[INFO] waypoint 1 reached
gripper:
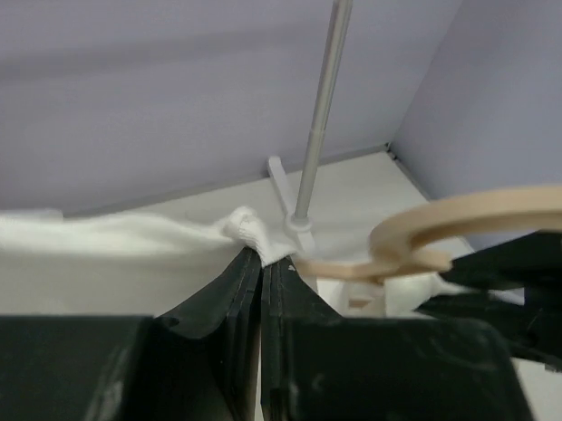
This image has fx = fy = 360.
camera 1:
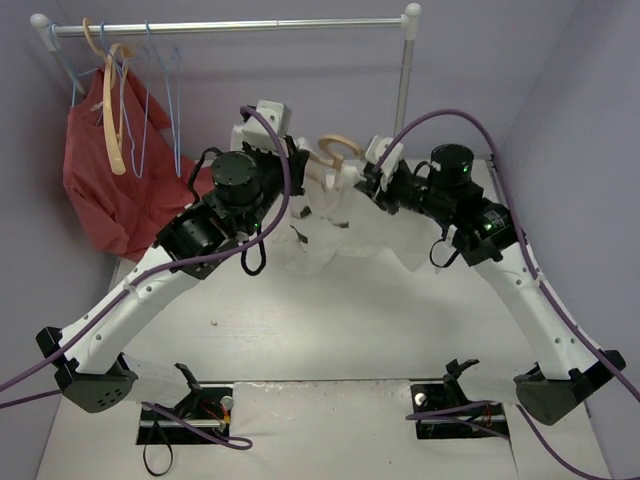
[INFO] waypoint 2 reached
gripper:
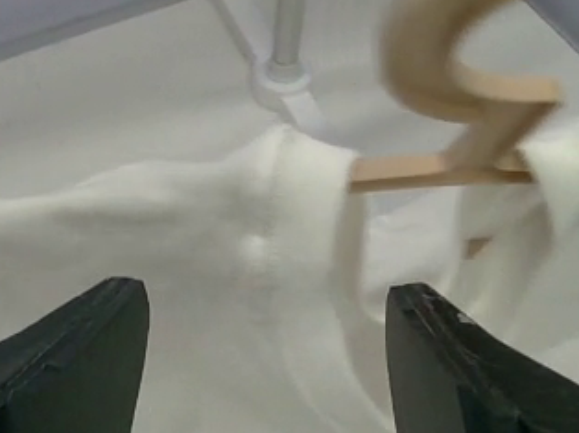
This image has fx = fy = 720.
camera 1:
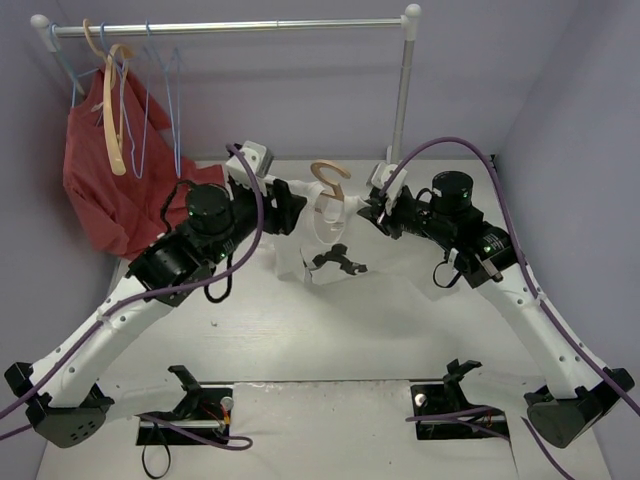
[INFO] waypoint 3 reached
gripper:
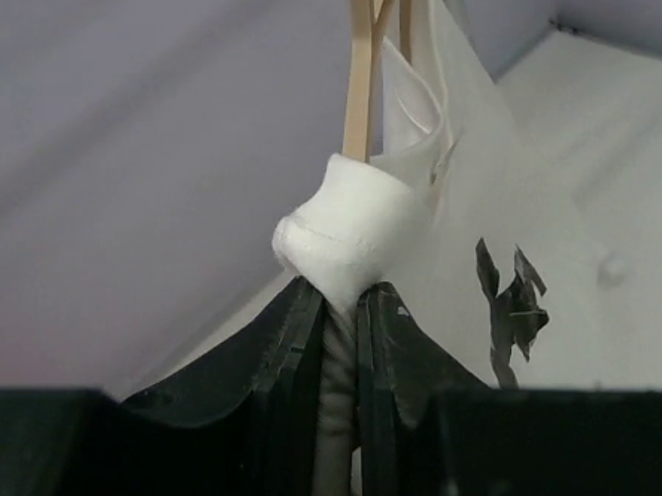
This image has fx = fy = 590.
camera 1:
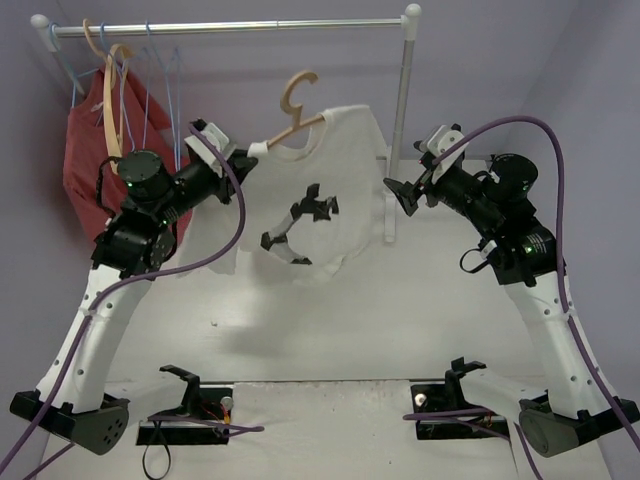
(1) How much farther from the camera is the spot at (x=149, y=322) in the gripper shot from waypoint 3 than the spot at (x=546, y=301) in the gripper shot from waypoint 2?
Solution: 17.0 inches
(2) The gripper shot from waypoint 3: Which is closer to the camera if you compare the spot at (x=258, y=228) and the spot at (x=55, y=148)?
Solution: the spot at (x=55, y=148)
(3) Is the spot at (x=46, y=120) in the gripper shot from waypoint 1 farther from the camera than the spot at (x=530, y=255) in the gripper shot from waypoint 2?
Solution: yes
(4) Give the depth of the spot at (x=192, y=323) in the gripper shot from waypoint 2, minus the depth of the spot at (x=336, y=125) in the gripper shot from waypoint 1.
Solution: -22.0 inches
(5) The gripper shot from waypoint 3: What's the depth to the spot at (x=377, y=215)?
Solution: 5.3 inches
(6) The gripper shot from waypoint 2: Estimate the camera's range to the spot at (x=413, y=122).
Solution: 27.7 inches
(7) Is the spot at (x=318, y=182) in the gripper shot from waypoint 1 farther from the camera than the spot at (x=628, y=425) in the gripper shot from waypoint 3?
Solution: yes
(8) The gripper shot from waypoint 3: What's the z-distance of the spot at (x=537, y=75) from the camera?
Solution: 33.3 inches
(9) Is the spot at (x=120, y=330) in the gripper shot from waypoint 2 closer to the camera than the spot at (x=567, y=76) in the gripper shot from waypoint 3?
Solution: yes
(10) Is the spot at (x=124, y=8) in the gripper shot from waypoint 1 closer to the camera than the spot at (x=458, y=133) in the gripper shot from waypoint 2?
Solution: yes
